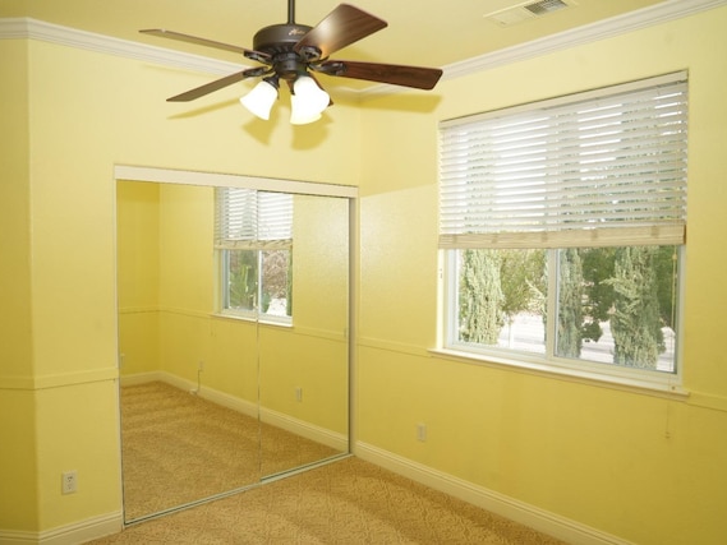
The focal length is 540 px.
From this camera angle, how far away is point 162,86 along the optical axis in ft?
10.0

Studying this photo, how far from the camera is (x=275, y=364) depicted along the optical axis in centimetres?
383

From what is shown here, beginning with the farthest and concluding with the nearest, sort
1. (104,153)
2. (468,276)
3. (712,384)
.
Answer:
(468,276) > (104,153) > (712,384)

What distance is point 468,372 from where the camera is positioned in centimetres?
335

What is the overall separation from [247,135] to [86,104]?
938 millimetres

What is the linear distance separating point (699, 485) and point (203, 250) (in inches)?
114

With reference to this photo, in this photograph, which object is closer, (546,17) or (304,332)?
(546,17)

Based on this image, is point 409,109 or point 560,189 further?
point 409,109

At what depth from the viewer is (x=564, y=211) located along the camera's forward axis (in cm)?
291

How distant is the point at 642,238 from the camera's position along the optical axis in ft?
8.59

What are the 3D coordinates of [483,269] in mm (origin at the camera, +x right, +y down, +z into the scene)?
(754, -16, 3415)

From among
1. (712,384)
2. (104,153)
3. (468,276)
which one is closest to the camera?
(712,384)

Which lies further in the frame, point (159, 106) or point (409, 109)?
point (409, 109)

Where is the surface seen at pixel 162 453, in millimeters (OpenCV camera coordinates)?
(-1225, 1108, 3265)

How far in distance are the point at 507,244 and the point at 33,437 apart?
2.75 meters

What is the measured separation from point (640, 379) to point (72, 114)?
3.20 m

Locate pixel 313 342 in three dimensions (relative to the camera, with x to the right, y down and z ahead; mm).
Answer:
(-369, 519, 3980)

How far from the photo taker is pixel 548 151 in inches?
118

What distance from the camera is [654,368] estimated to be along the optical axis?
2701 millimetres

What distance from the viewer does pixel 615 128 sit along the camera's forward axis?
2738mm

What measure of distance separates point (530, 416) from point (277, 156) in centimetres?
224

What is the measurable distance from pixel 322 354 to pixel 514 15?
2537mm

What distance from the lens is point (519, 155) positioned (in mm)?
3123
